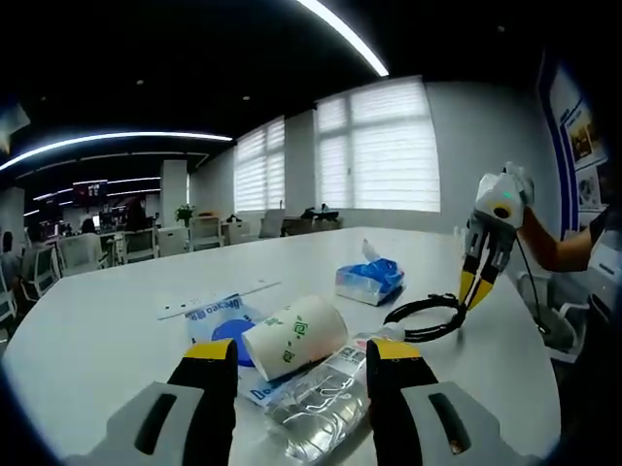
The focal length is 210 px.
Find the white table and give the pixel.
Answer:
[107,330]

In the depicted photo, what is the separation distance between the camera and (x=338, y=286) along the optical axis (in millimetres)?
412

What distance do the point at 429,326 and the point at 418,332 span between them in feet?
0.228

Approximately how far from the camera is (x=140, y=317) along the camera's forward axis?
0.271m

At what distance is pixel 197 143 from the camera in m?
3.933

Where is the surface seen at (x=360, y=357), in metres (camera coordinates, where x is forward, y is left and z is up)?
(0.145, -0.043, -0.090)

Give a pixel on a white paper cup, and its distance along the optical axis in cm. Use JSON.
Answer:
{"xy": [295, 334], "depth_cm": 16.6}

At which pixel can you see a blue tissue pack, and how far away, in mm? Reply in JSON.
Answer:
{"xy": [370, 281], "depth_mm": 371}

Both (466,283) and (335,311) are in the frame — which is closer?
(335,311)

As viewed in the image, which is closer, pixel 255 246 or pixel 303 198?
pixel 255 246

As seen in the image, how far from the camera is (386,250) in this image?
0.822 meters

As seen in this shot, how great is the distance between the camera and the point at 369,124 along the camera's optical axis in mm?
2203

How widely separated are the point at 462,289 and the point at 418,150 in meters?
2.268

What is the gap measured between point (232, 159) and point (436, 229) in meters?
4.323

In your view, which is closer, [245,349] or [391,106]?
[245,349]

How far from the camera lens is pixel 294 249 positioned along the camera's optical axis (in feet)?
2.882

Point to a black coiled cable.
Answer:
[424,316]

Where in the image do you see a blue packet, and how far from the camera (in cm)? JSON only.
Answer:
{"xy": [215, 319], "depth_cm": 27.4}

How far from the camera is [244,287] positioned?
455mm

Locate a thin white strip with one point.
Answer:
(219, 299)

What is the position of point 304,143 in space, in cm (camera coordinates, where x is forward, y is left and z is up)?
(286.1, 3.0, 156.6)

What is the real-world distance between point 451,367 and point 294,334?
0.635 ft

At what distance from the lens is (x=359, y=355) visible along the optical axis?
0.486 feet
